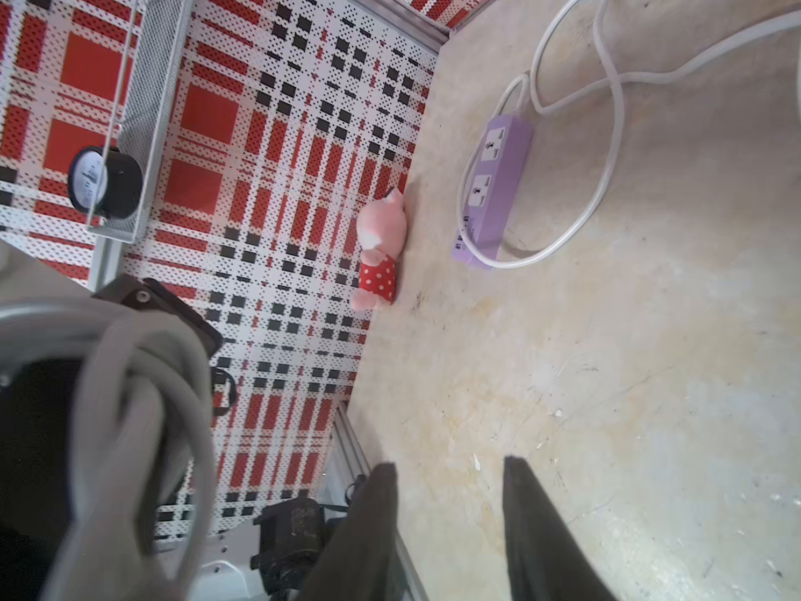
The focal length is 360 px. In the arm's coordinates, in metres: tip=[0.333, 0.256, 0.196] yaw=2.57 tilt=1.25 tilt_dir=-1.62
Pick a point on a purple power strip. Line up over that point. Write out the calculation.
Purple power strip: pixel (496, 186)
Spot straight below the gripper: (753, 497)
Offset right in the picture ≈ -0.130 m
Offset up in the picture ≈ 0.276 m
Picture right, in the arm's axes = (cos(yaw), sin(yaw)) = (cos(2.57), sin(2.57)) = (-0.841, 0.541)
Picture up, in the arm's axes = (-sin(yaw), cos(yaw)) = (-0.541, -0.841)
Move = offset right · picture right + offset up · picture up = -0.130 · (-0.841, 0.541) + 0.276 · (-0.541, -0.841) = (-0.040, -0.302) m
Goal = tip + move = (0.333, 0.256) + (-0.040, -0.302) = (0.293, -0.046) m
Length of the move = √((-0.040)² + (-0.302)²) = 0.305 m
Already lined up (within 0.02 m)? 0.305 ≥ 0.02, so no
